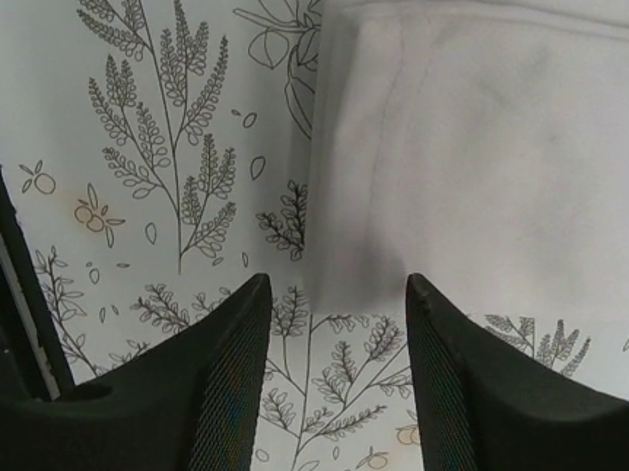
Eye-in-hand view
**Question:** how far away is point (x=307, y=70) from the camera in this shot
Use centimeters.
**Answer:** 14.0 centimetres

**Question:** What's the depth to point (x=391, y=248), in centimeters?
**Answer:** 15.7 centimetres

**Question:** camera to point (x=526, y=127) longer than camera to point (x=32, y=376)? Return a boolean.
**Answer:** false

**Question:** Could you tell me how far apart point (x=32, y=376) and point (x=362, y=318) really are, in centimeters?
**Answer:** 11.0 centimetres

